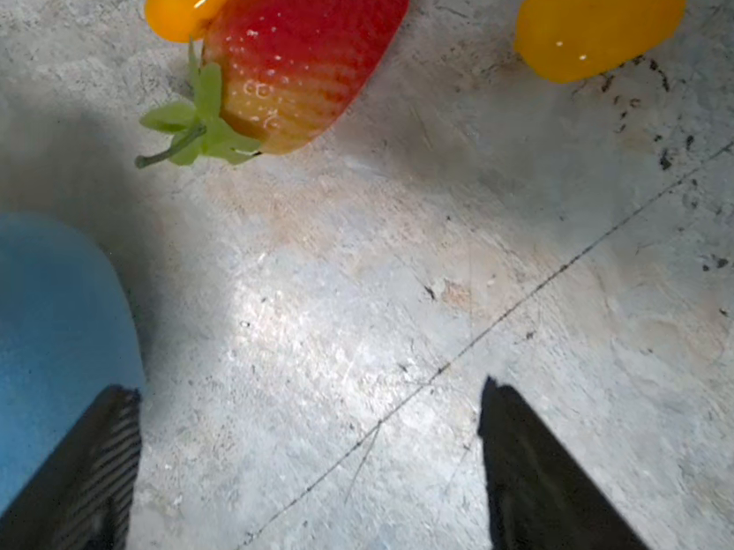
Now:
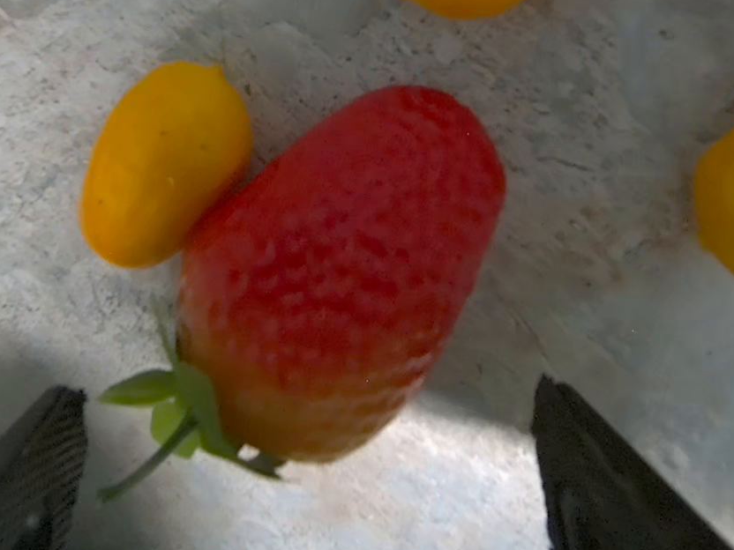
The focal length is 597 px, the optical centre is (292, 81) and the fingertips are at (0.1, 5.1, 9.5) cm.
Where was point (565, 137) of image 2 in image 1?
out of view
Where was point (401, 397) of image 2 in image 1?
[330, 123]
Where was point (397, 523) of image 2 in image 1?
[319, 247]
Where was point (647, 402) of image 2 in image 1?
[485, 171]
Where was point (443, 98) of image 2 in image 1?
out of view
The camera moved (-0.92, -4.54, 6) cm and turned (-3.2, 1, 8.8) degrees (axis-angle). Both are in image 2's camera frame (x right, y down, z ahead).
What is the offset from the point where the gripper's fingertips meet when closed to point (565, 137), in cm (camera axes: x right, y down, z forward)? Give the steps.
Match in image 1: out of view, so can't triangulate
Estimated depth ≈ 10.0 cm
Right of the camera = (x - centre x) × depth / focal length = (565 - 292) × 10.0 / 597 = 4.6 cm
Down from the camera = (y - centre y) × depth / focal length = (137 - 81) × 10.0 / 597 = 0.9 cm
Offset = (right, down, depth) - fingertips = (4.6, 0.9, 10.0) - (0.1, 5.1, 9.5) = (4.5, -4.2, 0.5) cm
Would closing now pinch that exact spot? no
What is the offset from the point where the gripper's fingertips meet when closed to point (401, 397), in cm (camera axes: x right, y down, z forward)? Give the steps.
Match in image 1: (330, 123)
Lens distortion: small
Without the rotation = (330, 123) rotated by (3.2, -1, -8.8) degrees = (323, 84)
Disparity in y = 84 - 397 = -313 px
Pixels from centre = 84 - 81 = 3 px
Depth = (focal length × move down - pixels from centre × move ahead) / disparity = (597 × (-4.54) - 3 × 6) / (-313) = (-2710.38 - 18) / (-313) = -2728.38 / (-313) = 8.7 cm
Right of the camera ≈ 1.6 cm
Down from the camera ≈ 4.3 cm
Offset = (right, down, depth) - fingertips = (1.6, 4.3, 8.7) - (0.1, 5.1, 9.5) = (1.5, -0.8, -0.8) cm
Would closing now pinch that exact spot? maybe
